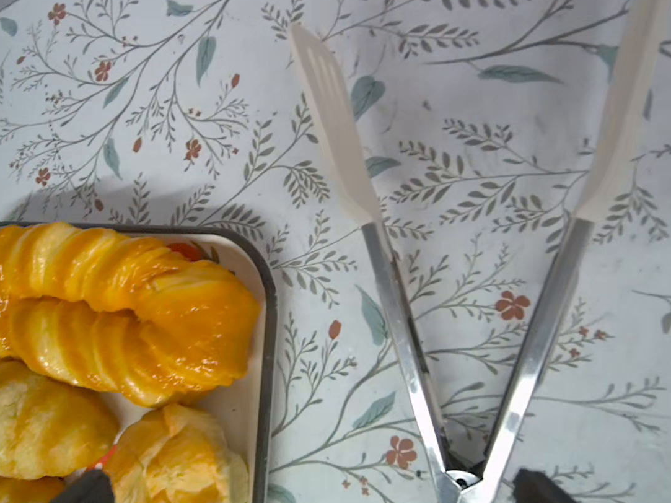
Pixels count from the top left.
For lining up with the tray seen at (235, 401), which lateral direction is correct for the gripper?
A. left B. right

A.

To get the croissant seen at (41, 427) over to the tray seen at (235, 401), would it have to go right or left in the image?
A. right B. left

A.

Is the gripper's fingertip position short of the tray seen at (235, 401) after moving 0.08 meters forward?
A. No B. Yes

B.

